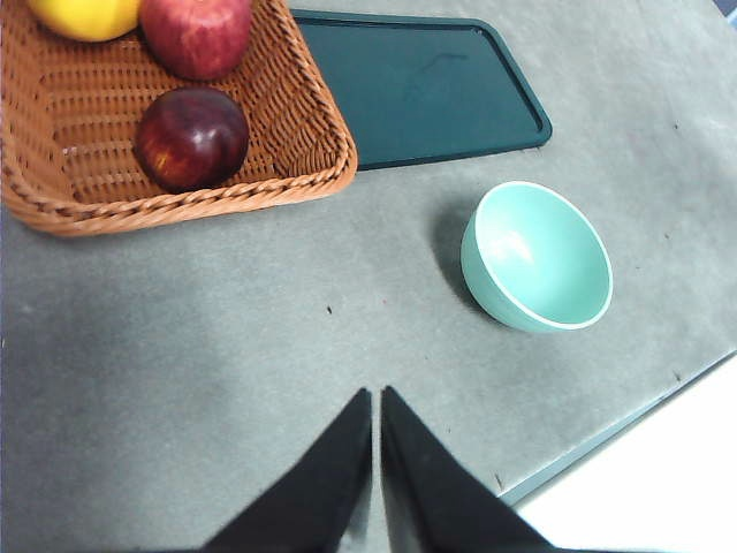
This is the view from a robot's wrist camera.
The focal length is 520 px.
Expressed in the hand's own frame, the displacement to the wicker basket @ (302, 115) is 52 mm left, 49 mm up and 268 mm forward.
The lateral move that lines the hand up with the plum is 104 mm left.
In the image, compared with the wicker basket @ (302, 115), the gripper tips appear lower.
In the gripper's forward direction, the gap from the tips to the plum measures 196 mm.
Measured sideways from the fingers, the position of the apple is 112 mm left.
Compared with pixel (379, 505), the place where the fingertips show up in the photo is higher.
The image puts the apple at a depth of 326 mm.
